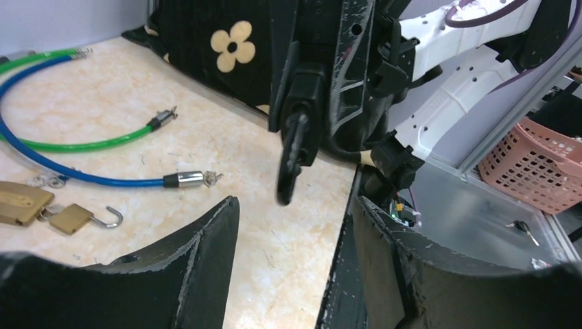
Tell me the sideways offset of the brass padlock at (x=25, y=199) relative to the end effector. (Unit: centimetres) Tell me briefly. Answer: Around 34.6 cm to the left.
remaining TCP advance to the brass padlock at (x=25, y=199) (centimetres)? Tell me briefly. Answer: 12.6 cm along the approach axis.
